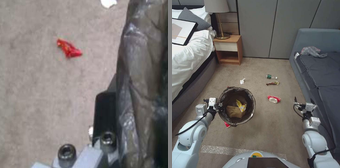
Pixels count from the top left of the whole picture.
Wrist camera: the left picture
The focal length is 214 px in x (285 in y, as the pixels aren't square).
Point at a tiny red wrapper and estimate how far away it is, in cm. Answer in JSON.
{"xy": [68, 49], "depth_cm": 65.7}
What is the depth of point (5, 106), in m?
0.566
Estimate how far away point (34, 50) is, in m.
0.660
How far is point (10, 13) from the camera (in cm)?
73.1
